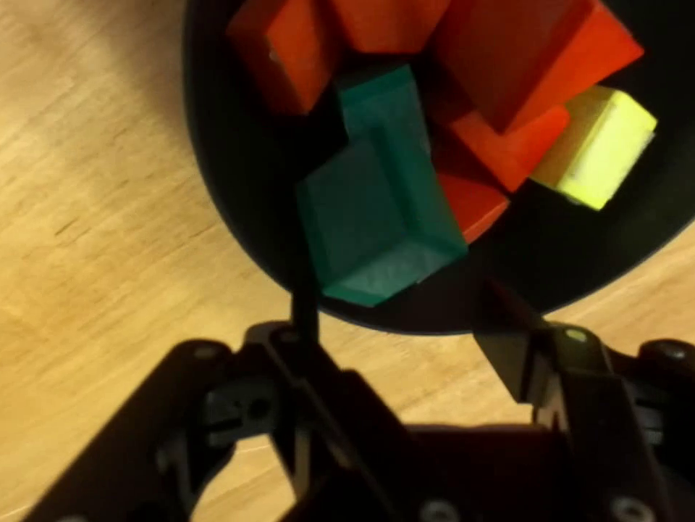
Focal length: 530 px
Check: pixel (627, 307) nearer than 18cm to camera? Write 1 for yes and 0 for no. 0
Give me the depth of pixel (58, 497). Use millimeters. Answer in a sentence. Pixel (58, 497) sits 75mm from the camera.
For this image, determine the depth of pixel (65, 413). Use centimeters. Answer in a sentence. In this image, the depth of pixel (65, 413) is roughly 26.2cm.
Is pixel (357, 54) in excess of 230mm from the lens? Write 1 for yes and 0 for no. 0
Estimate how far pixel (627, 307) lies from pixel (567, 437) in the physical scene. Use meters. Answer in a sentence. Pixel (567, 437) and pixel (627, 307) sit about 0.244m from each other.
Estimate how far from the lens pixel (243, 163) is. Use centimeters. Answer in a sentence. The range from the camera to pixel (243, 163) is 16.9cm.
